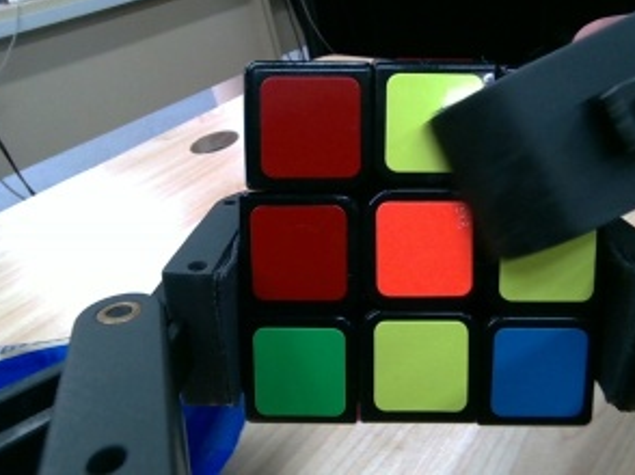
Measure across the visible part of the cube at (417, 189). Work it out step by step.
Real size ≈ 6.0 cm
Endpoints: (416, 420), (419, 64)
Apparent size = √((419 − 416)² + (420 − 64)²) = 356 px
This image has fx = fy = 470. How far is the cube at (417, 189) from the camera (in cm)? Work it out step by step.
Distance from the camera = focal length × real size ÷ apparent size = 470 × 6.0 ÷ 356 = 7.9 cm
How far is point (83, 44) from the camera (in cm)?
136.9
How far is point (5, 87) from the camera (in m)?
1.25
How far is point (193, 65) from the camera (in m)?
1.65
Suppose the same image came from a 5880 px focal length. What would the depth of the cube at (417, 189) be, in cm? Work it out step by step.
Distance from the camera = focal length × real size ÷ apparent size = 5880 × 6.0 ÷ 356 = 99.1 cm
